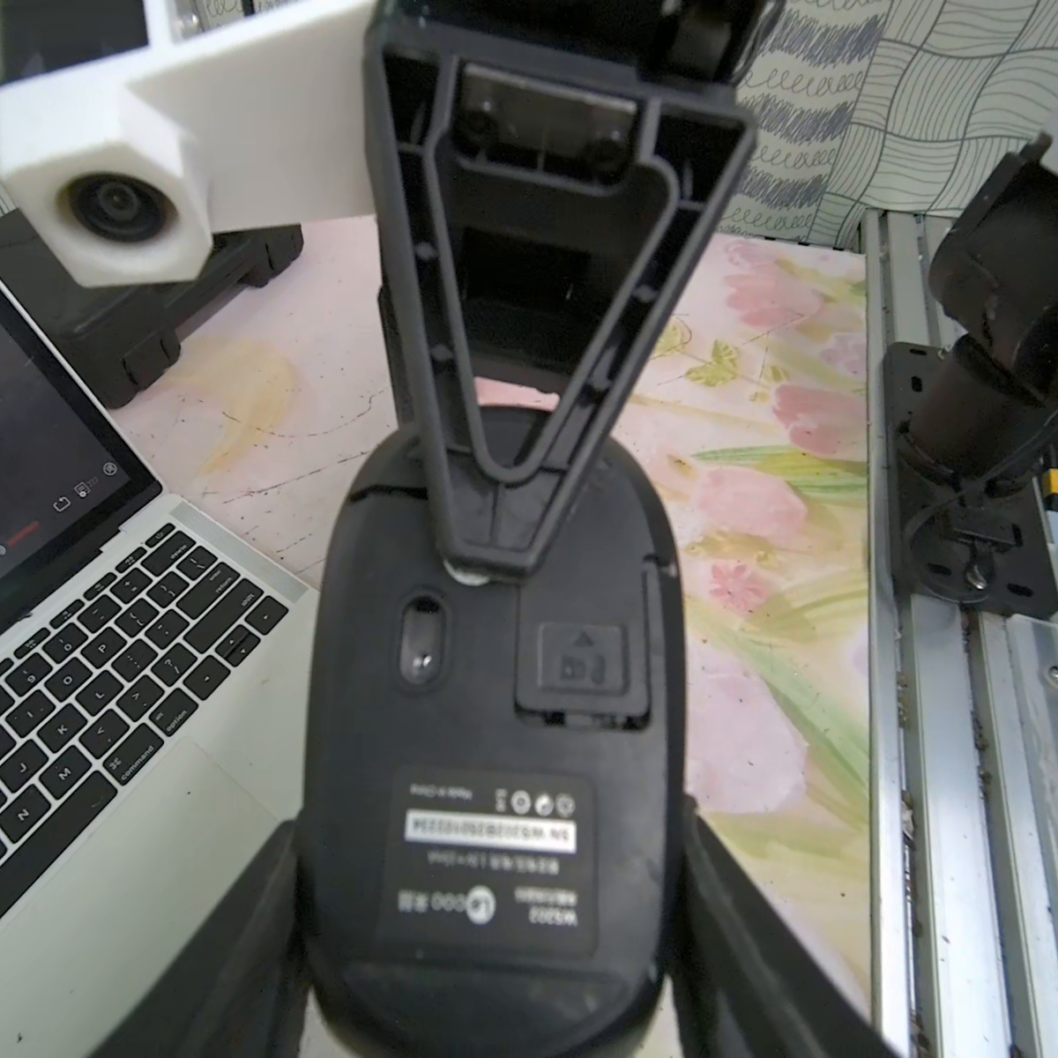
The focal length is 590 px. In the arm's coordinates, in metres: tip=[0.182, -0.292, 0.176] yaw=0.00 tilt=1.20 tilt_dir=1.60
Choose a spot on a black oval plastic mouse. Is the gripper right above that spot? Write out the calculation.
Black oval plastic mouse: pixel (495, 733)
Where the gripper would land: (488, 850)
Gap right in the image ≈ 0.004 m
Gap up in the image ≈ 0.005 m
Image right, in the arm's axes = (cos(yaw), sin(yaw)) = (cos(0.00), sin(0.00)) = (1.000, 0.000)
Image up, in the arm's axes = (-sin(yaw), cos(yaw)) = (0.000, 1.000)
Move = gap right × image right + gap up × image up = 0.004 × (1.000, 0.000) + 0.005 × (0.000, 1.000) = (0.004, 0.005) m
Goal = tip + move = (0.182, -0.292) + (0.004, 0.005) = (0.186, -0.287) m
Distance to move = √(0.004² + 0.005²) = 0.006 m
Lined up (within 0.02 m)? 0.006 < 0.02, so yes
